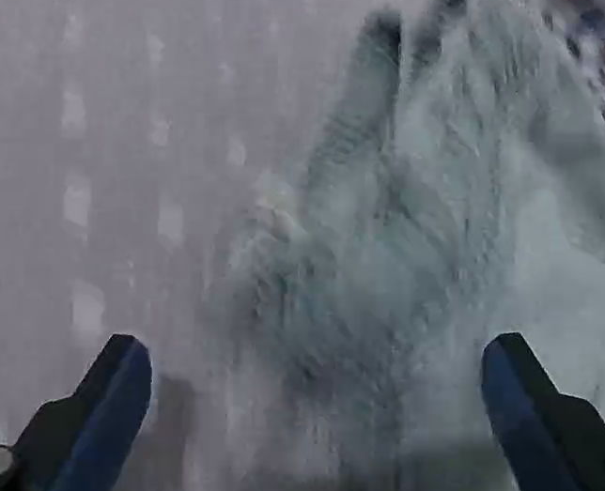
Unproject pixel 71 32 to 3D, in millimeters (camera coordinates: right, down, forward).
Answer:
(-70, -63, 157)

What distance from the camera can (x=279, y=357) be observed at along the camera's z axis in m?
0.17

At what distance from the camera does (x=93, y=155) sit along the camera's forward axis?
0.489 ft

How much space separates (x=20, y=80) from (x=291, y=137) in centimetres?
10.0

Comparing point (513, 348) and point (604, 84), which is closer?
point (513, 348)

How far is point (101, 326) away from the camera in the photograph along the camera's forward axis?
133 mm

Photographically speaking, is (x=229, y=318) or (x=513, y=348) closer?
(x=513, y=348)

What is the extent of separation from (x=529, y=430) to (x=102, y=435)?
70 millimetres

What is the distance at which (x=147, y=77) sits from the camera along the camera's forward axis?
0.17 metres

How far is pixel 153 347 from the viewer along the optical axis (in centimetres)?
14.1

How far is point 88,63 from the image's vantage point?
0.16 m

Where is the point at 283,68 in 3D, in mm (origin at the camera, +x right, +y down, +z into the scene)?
(-8, -69, 219)

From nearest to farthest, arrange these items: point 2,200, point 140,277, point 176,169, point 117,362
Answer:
point 117,362 < point 2,200 < point 140,277 < point 176,169

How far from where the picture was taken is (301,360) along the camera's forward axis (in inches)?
6.55

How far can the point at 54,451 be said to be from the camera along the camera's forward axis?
0.251ft

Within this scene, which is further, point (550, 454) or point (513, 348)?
point (513, 348)

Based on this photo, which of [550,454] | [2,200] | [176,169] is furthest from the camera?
[176,169]

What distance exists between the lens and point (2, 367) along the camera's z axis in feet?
0.37

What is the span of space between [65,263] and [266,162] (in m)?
0.08

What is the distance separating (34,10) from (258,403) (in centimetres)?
13.1

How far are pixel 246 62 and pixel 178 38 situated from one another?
1.18 inches

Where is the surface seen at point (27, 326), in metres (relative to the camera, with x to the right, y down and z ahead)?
(-0.062, 0.019, 0.120)
